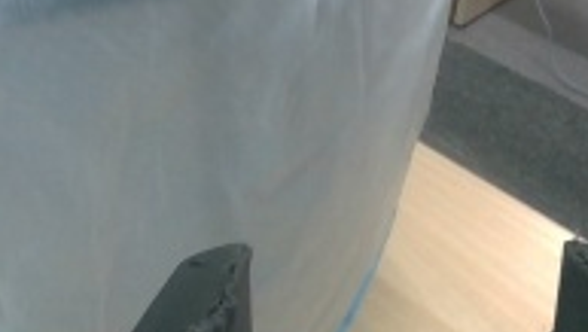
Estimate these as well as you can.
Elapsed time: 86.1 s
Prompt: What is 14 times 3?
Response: 14 times 3 is 42.

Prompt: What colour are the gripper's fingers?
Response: The gripper's fingers are dark, close to black.

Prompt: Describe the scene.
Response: A large, pale grey sheet-like material with a blue edge fills much of the view. To its right are a light wooden surface and a dark grey floor, with a thin pale cable near the top corner. Two dark gripper fingers show at the bottom and right edges.

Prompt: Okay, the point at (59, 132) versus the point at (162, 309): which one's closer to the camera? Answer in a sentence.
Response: The nearer one is the point at (162, 309).

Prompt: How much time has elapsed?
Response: The elapsed time is 86.1 s.

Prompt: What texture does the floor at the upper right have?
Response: It has a speckled, carpet-like texture.

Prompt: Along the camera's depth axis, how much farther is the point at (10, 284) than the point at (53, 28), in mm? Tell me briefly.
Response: Just about 25 millimetres.

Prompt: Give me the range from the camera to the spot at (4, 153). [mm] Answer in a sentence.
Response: It's about 120 millimetres away.

